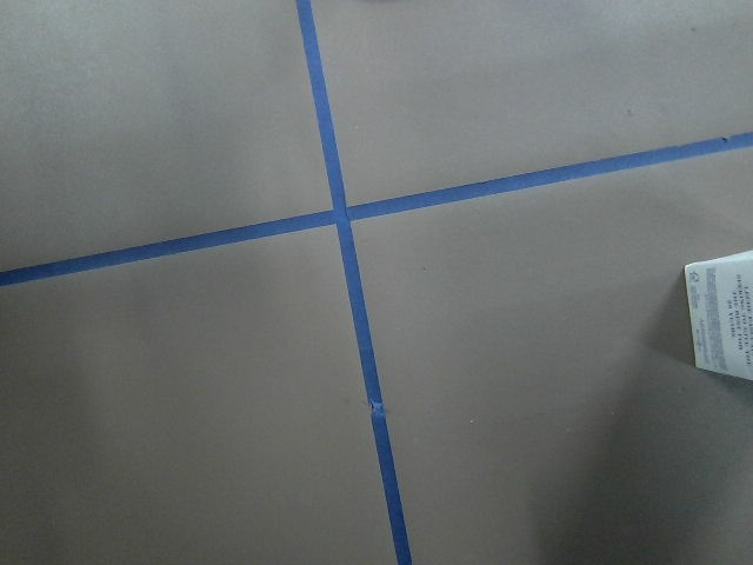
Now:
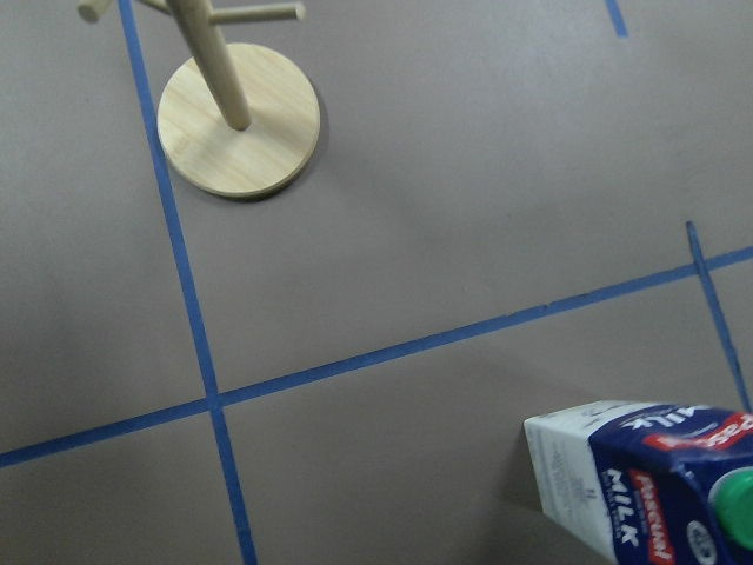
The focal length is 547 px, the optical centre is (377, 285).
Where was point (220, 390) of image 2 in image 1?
[349, 203]
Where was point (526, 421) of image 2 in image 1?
[689, 266]
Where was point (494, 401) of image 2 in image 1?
[653, 241]
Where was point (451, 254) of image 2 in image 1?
[619, 70]
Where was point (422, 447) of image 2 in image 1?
[566, 284]
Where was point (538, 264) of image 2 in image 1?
[721, 88]
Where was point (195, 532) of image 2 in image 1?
[316, 348]
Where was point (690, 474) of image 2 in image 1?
out of view
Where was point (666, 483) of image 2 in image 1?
out of view
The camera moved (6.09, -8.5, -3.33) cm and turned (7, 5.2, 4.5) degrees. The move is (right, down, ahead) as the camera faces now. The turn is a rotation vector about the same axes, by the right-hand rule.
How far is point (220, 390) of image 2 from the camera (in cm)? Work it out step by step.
In image 1: (349, 203)
Lens distortion: small
Without the rotation = (349, 203) rotated by (-7, -5.2, -4.5) degrees = (296, 274)
Parallax in y = 274 - 390 = -116 px
Pixels from centre = 274 - 285 = -11 px
Depth = (focal length * move down - pixels from centre * move ahead) / parallax = (547 * (-8.5) - (-11) * (-3.33)) / (-116) = (-4649.5 - 36.63) / (-116) = -4686.13 / (-116) = 40.4 cm
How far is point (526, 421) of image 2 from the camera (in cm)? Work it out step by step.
In image 1: (689, 266)
Lens distortion: small
Without the rotation = (689, 266) rotated by (-7, -5.2, -4.5) degrees = (627, 311)
Parallax in y = 311 - 421 = -110 px
Pixels from centre = 311 - 285 = 26 px
Depth = (focal length * move down - pixels from centre * move ahead) / parallax = (547 * (-8.5) - 26 * (-3.33)) / (-110) = (-4649.5 - (-86.58)) / (-110) = -4562.92 / (-110) = 41.5 cm
